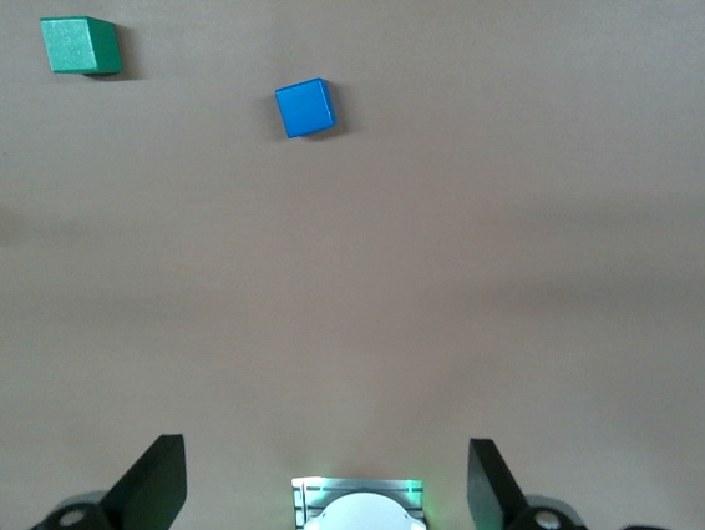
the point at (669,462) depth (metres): 0.671
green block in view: Yes
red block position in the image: Not in this picture
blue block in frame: Yes
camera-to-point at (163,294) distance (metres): 0.625
